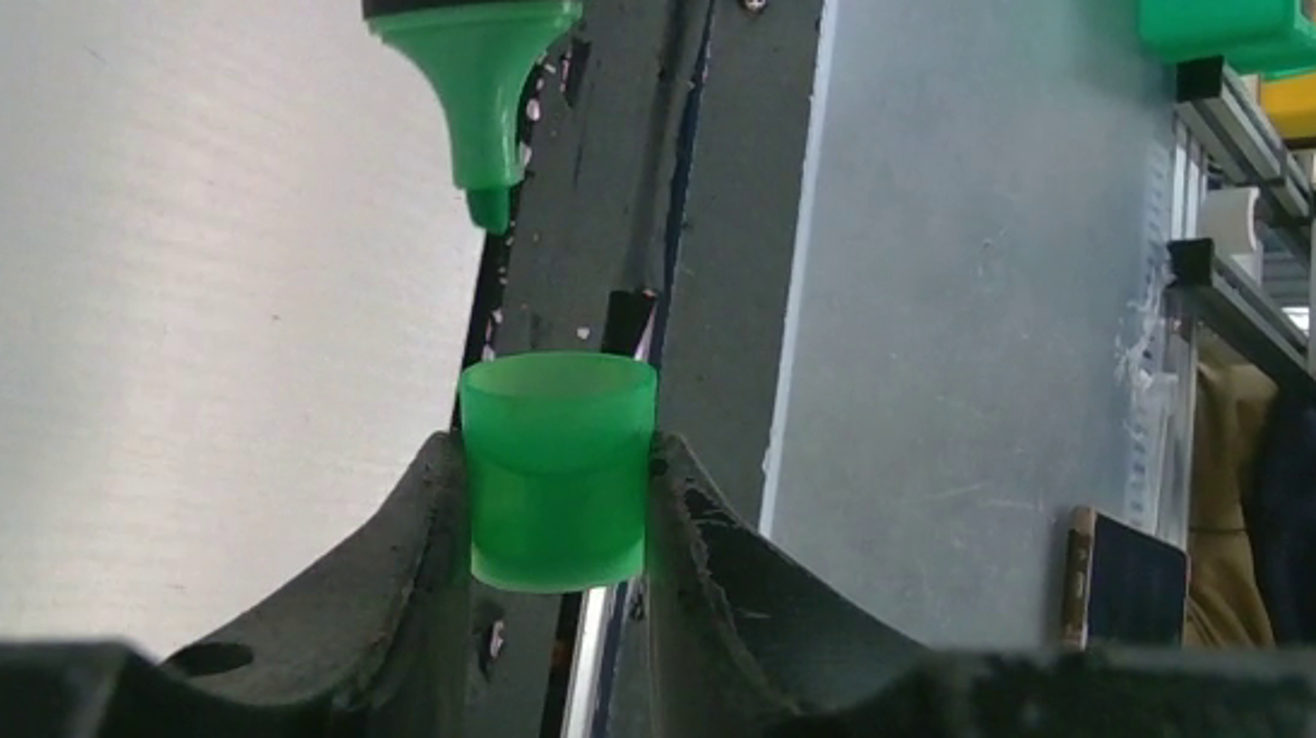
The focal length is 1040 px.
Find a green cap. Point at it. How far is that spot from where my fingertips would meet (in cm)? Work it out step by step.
Where the fingertips would meet: pixel (562, 451), depth ≈ 14.9 cm
Green cap: pixel (556, 407), depth ≈ 13.3 cm
Ahead = object depth − fingertip depth = 13.3 − 14.9 = -1.6 cm
Right of the fingertips ≈ -0.1 cm
Down from the fingertips ≈ -0.8 cm
Straight-line distance = √(ahead² + right² + down²) = √((-1.6)² + (-0.1)² + (-0.8)²) = 1.8 cm
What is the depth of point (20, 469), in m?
0.187
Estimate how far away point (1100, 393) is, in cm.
54.4
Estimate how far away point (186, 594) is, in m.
0.207
